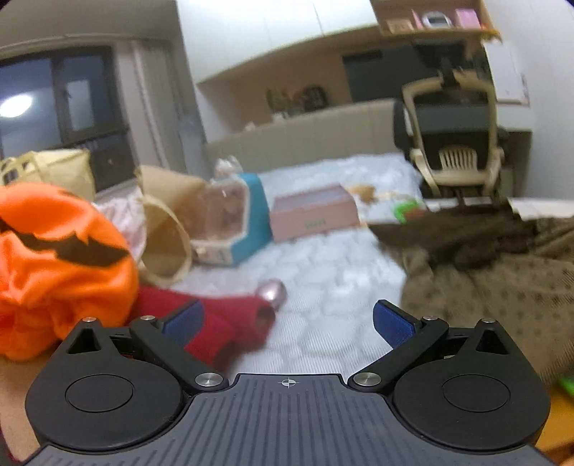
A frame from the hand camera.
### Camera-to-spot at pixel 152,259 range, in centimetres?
Roughly 52 cm.

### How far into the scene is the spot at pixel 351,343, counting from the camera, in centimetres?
Roughly 28 cm.

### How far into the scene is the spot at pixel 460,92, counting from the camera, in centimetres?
Roughly 85 cm.

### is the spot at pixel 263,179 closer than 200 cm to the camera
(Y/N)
Y.

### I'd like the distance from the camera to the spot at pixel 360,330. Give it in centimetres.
Roughly 30 cm.

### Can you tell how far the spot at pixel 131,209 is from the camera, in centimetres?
Roughly 51 cm.

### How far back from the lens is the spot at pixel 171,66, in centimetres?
Roughly 231 cm.

